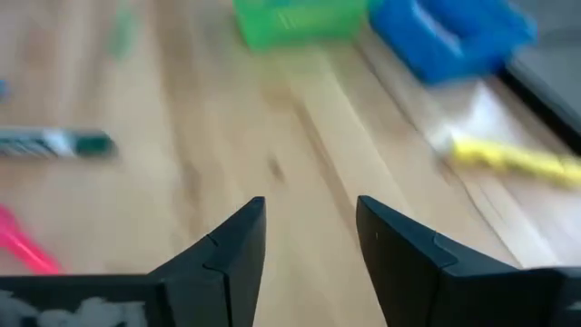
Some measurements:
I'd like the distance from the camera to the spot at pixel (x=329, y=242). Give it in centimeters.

approximately 21.1 cm

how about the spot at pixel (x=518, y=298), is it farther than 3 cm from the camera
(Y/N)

Y

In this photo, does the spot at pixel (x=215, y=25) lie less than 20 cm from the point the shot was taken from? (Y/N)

N

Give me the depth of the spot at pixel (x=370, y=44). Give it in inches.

approximately 13.8 in

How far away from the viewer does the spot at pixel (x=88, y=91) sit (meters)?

approximately 0.271 m

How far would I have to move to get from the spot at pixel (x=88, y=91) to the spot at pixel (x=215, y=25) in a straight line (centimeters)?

approximately 15.5 cm

